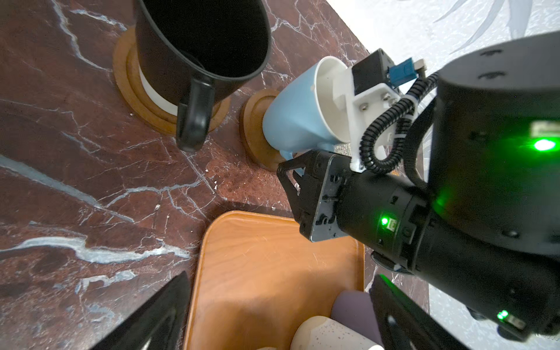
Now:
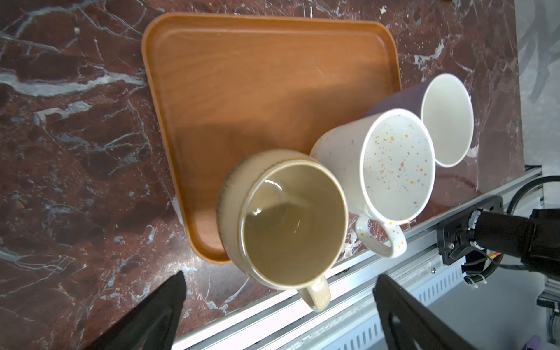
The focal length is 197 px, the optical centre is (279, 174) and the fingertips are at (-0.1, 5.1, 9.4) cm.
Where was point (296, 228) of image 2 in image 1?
out of view
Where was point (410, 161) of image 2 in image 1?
out of view
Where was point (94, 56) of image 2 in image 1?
[160, 230]
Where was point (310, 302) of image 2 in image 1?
out of view
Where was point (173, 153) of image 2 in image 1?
[192, 325]
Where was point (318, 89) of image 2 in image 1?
[312, 272]
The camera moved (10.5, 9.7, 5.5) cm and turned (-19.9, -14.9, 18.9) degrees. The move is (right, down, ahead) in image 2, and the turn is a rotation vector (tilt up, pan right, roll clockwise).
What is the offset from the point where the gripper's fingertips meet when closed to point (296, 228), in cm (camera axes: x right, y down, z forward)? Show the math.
Same point in image 1: out of view, so can't triangulate
Depth ≈ 19.0 cm
Right of the camera ≈ 1.6 cm
Down from the camera ≈ 4.9 cm
Offset = (right, down, depth) - fingertips = (1.6, 4.9, 19.0) - (-0.1, 5.1, 9.4) = (1.7, -0.2, 9.6) cm
Between the fingers? no
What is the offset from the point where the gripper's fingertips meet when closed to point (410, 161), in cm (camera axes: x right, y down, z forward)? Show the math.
Same point in image 1: out of view, so can't triangulate
Depth ≈ 19.4 cm
Right of the camera ≈ 12.9 cm
Down from the camera ≈ -1.1 cm
Offset = (right, down, depth) - fingertips = (12.9, -1.1, 19.4) - (-0.1, 5.1, 9.4) = (13.0, -6.2, 10.0) cm
Between the fingers? no
